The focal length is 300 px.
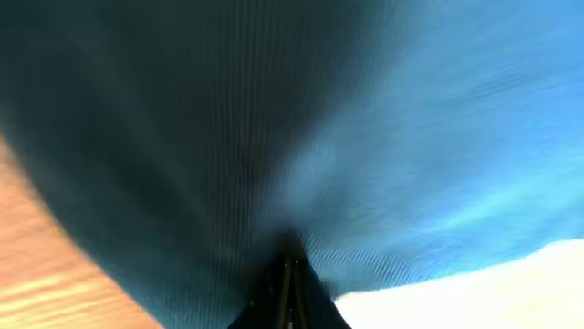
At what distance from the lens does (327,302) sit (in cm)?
6.4

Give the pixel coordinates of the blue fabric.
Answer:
(365,147)

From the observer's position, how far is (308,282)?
0.238 ft

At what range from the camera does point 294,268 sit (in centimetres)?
8.3
